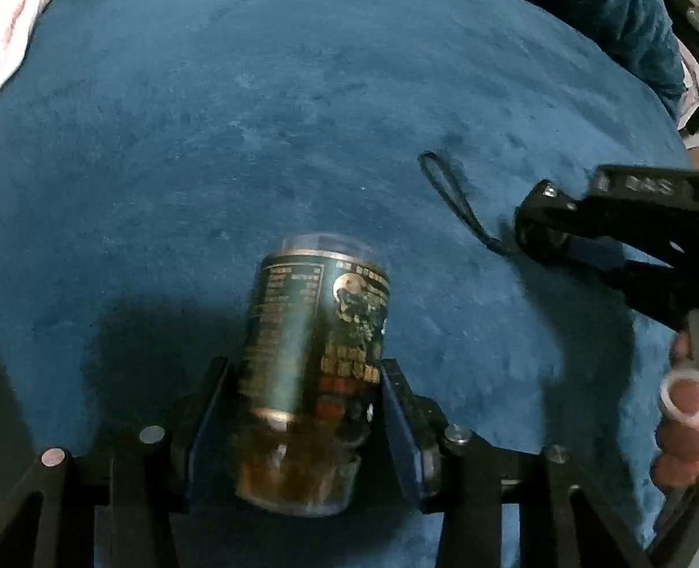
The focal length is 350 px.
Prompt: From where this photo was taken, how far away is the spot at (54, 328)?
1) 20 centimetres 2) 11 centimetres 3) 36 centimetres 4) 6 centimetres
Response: 2

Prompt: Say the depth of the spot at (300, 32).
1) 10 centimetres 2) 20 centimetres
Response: 2

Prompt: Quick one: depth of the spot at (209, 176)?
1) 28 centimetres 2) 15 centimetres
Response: 2

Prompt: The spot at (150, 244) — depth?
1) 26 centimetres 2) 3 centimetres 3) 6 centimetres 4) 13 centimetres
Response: 4

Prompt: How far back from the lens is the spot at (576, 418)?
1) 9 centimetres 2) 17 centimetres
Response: 2

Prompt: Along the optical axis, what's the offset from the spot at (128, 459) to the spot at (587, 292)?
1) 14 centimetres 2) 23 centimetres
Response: 1

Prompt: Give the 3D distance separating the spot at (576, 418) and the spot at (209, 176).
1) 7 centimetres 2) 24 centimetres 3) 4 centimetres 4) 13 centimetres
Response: 2

